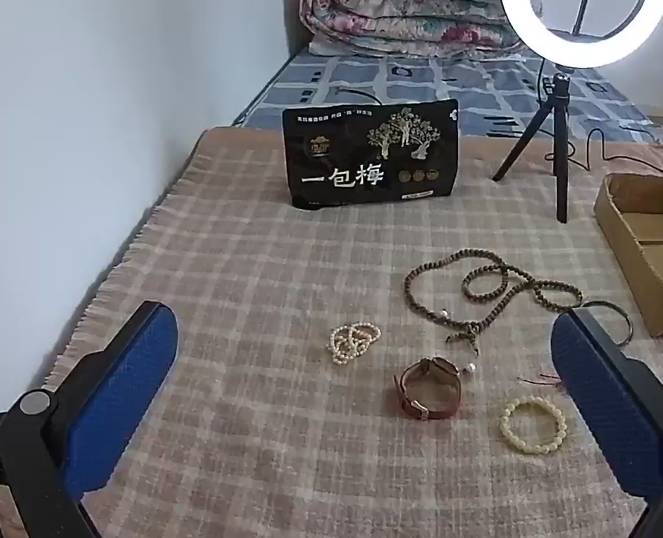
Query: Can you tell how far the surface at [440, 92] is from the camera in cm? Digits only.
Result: 100.8
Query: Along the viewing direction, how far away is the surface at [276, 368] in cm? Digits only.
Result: 42.8
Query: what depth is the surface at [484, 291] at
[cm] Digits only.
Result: 48.8
